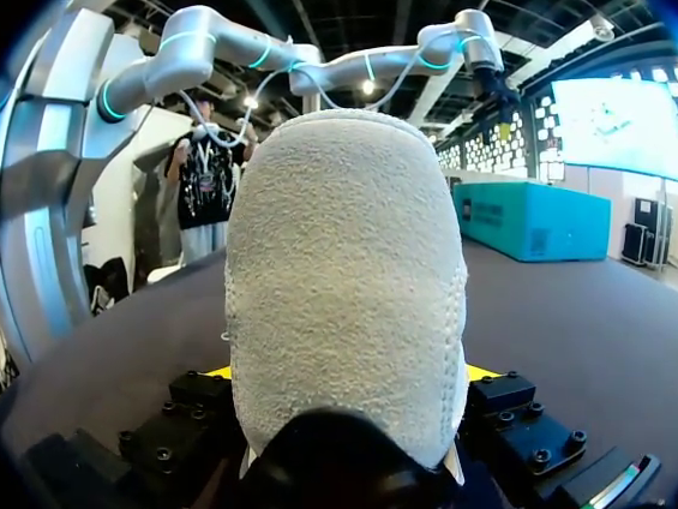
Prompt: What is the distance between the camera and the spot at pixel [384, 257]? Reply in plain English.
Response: Somewhere near 2.2 in.

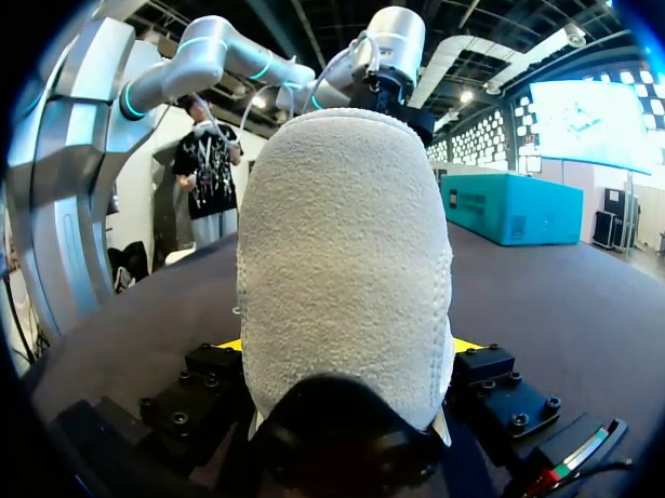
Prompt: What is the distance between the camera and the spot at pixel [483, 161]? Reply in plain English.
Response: Somewhere near 200.4 in.

